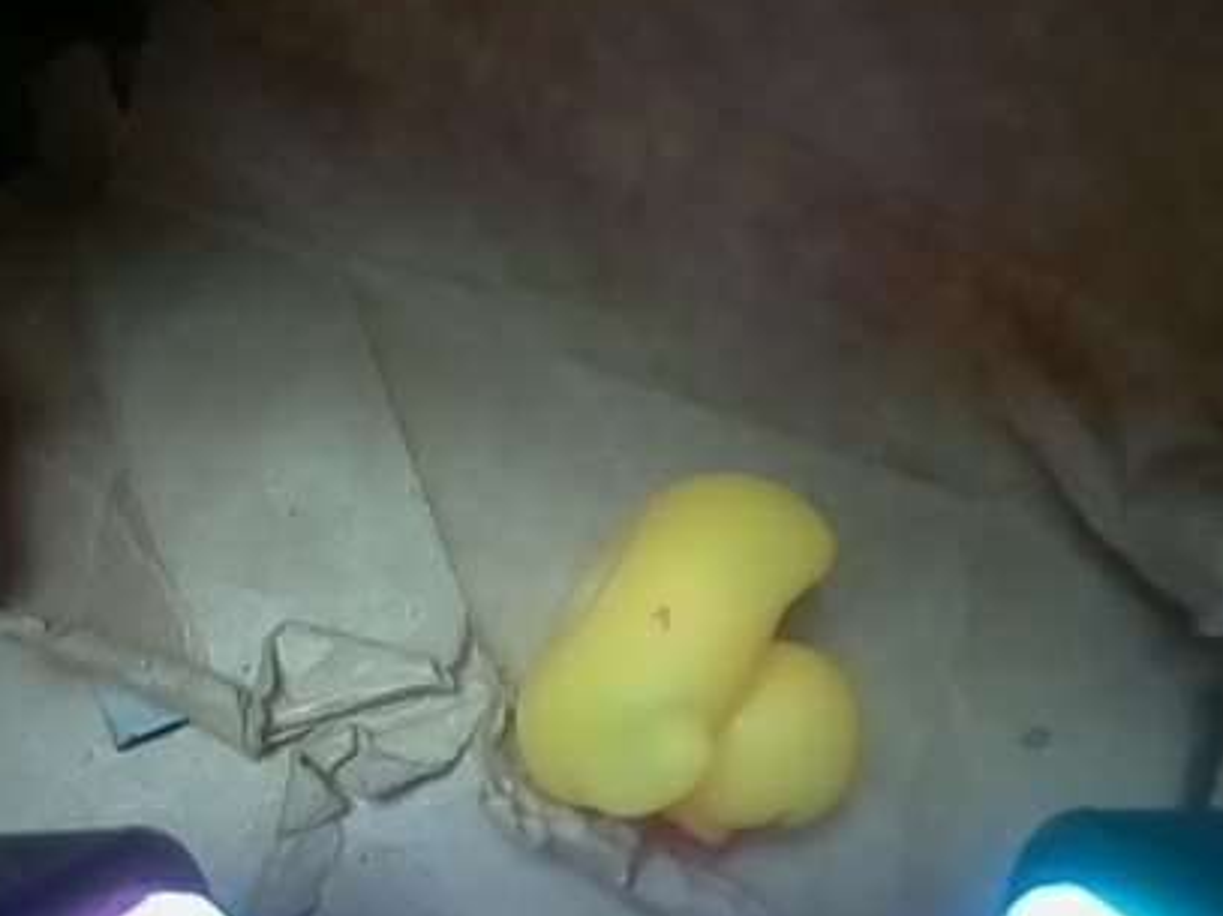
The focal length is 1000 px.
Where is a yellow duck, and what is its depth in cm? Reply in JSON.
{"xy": [668, 707], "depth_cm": 7.6}
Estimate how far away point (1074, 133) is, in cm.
8.5
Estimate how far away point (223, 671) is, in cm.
10.0
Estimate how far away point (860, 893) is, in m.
0.097
